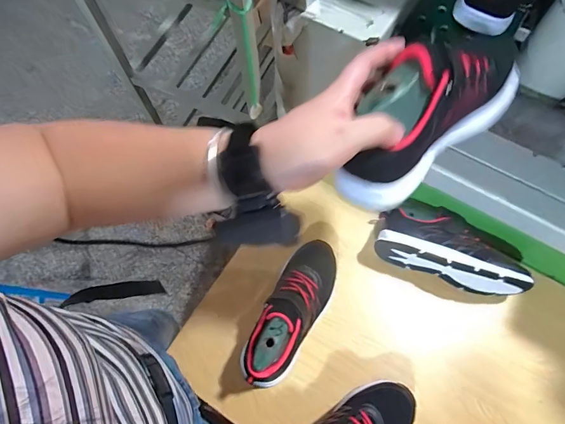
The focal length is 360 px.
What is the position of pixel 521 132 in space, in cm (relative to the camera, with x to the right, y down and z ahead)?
(31.3, -10.4, 47.8)

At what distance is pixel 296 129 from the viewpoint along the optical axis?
28.2cm

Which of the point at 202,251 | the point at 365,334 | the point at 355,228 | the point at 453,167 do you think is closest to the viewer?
the point at 453,167

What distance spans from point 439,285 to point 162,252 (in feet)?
3.672

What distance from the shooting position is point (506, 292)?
0.593 m

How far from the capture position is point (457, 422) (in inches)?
22.15

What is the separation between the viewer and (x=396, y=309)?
0.620 m

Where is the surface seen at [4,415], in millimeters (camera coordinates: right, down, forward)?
(-142, 104, 186)

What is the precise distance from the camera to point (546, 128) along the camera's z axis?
46.1 cm

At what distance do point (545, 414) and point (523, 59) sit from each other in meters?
0.529

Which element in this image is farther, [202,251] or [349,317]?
[202,251]

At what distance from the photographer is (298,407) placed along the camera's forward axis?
561mm

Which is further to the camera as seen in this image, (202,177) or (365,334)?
(365,334)

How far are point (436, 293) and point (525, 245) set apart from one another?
0.545ft

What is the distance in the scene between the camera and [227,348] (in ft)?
1.948

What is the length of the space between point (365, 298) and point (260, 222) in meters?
0.399

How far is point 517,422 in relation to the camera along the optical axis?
553mm

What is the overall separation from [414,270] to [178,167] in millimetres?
479

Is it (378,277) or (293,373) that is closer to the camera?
(293,373)

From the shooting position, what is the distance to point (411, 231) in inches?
23.58

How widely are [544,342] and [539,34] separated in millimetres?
468

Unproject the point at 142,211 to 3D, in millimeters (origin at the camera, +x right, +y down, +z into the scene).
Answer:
(-128, 0, 334)

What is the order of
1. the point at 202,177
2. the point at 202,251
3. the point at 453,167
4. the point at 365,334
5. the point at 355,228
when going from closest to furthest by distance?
1. the point at 202,177
2. the point at 453,167
3. the point at 365,334
4. the point at 355,228
5. the point at 202,251
